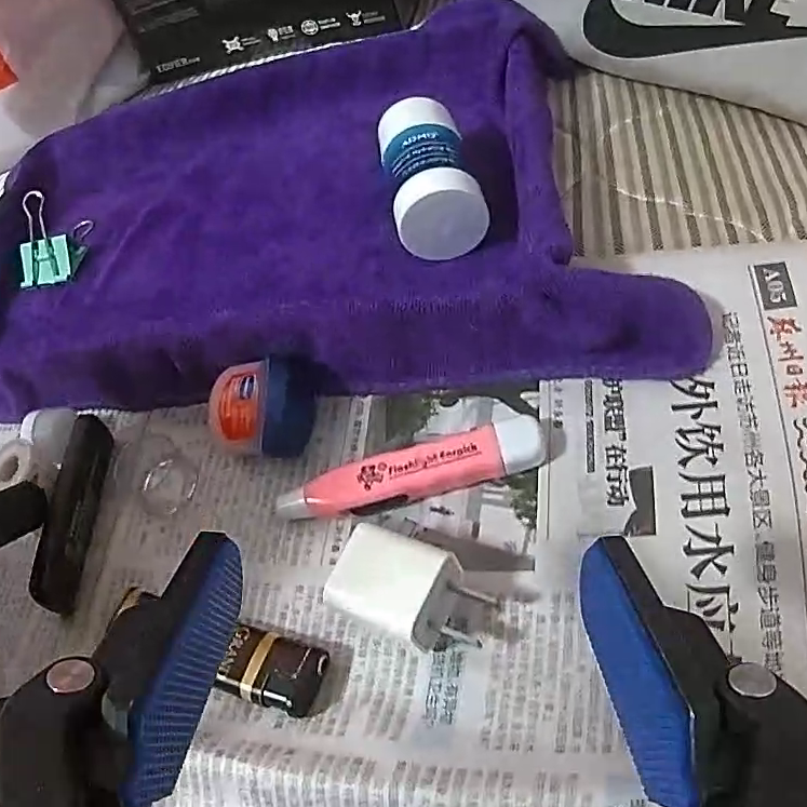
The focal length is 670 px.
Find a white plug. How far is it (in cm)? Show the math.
Pixel: (389, 579)
Opposite edges: (393, 635), (432, 547)
Size in pixels = √((432 - 393)² + (635 - 547)²) = 96 px
Real size ≈ 2.6 cm
Distance from the camera = focal length · real size / size in pixels = 670 · 2.6 / 96 = 18.1 cm
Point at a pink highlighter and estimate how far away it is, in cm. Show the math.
Pixel: (503, 448)
Opposite edges: (278, 512), (544, 436)
Size in pixels = √((544 - 278)² + (512 - 436)²) = 277 px
Real size ≈ 9.0 cm
Distance from the camera = focal length · real size / size in pixels = 670 · 9.0 / 277 = 21.8 cm
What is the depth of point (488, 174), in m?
0.290
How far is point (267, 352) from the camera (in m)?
0.234
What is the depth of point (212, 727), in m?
0.175
